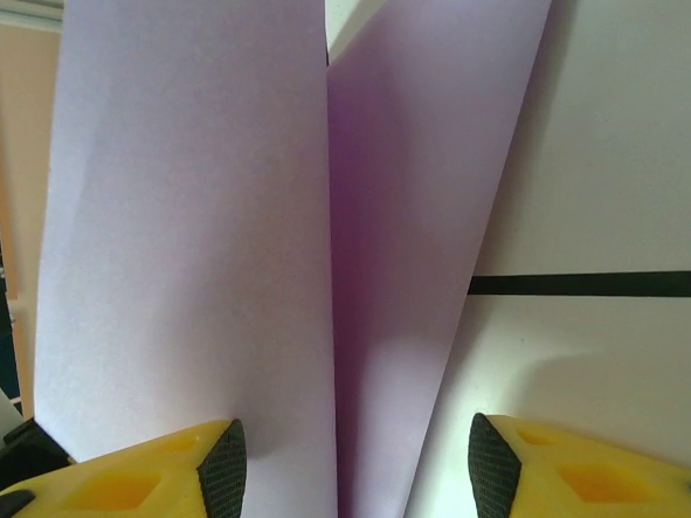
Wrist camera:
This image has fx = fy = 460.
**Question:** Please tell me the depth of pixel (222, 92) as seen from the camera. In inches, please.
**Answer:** Maybe 3.5 in.

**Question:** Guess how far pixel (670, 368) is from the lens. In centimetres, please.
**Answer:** The camera is 7.0 cm from pixel (670, 368).

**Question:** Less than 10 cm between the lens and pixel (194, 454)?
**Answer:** yes

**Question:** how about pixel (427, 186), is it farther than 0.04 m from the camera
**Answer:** yes

